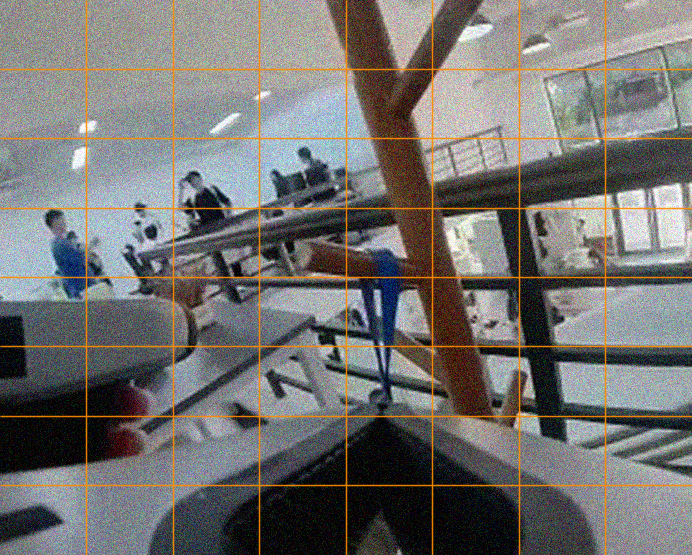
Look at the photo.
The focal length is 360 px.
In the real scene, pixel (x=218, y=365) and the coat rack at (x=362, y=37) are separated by 913 mm, point to point.
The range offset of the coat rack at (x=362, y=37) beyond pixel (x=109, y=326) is 74 mm.
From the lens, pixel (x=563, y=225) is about 6084 mm away.
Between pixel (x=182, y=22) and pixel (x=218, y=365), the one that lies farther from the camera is pixel (x=182, y=22).
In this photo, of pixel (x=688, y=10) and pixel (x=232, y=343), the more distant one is pixel (x=688, y=10).
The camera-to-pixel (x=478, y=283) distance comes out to 789 mm.
